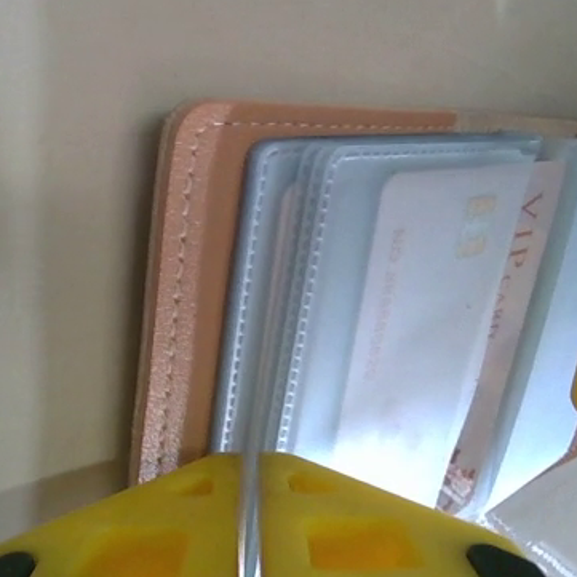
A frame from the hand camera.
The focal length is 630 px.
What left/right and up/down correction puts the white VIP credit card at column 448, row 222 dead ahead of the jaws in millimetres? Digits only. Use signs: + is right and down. (33, -31)
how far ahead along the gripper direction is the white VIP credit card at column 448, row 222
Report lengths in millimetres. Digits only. 28
